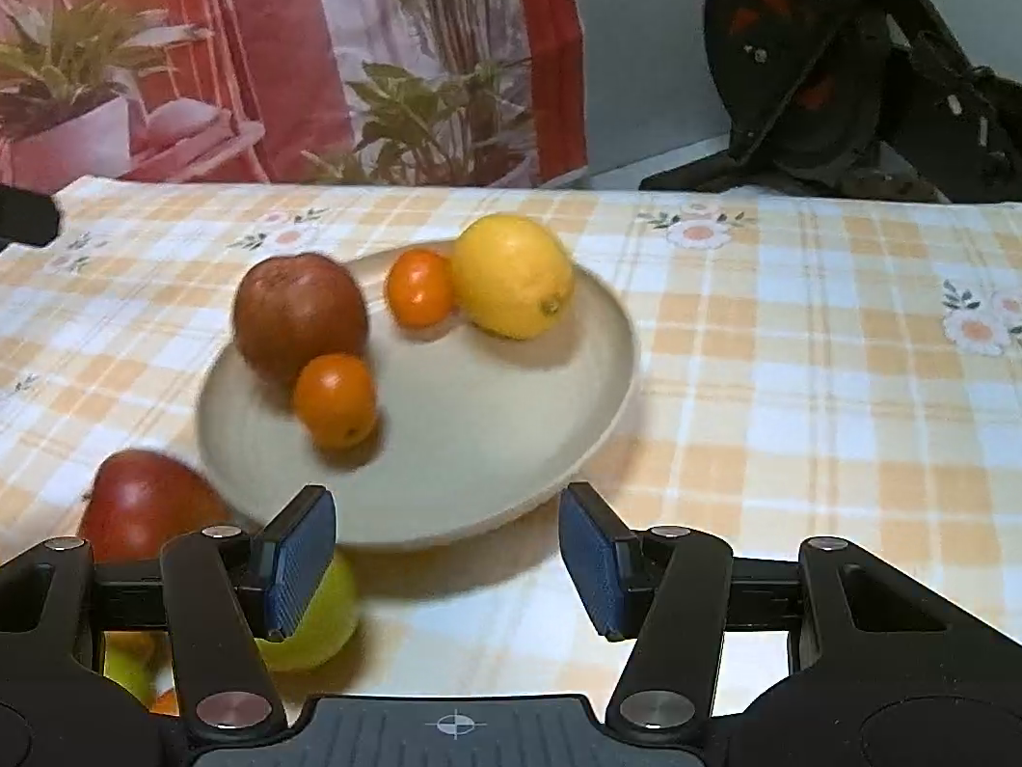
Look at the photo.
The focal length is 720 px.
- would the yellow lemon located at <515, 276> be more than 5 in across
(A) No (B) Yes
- (A) No
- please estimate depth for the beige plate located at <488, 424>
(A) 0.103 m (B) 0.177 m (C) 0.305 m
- (C) 0.305 m
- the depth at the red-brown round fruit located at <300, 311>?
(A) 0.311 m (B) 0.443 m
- (A) 0.311 m
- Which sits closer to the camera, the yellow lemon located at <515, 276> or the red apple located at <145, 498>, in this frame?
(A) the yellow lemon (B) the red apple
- (B) the red apple
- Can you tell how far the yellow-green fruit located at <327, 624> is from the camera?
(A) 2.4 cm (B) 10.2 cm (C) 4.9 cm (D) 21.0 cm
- (D) 21.0 cm
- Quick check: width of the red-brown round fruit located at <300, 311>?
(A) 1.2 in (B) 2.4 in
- (B) 2.4 in
